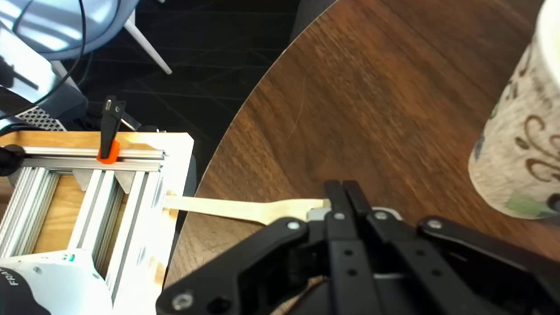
Quick one: the spot at pixel (79, 220) or the desk near (376, 109), which is farther out from the camera?
Answer:
spot at pixel (79, 220)
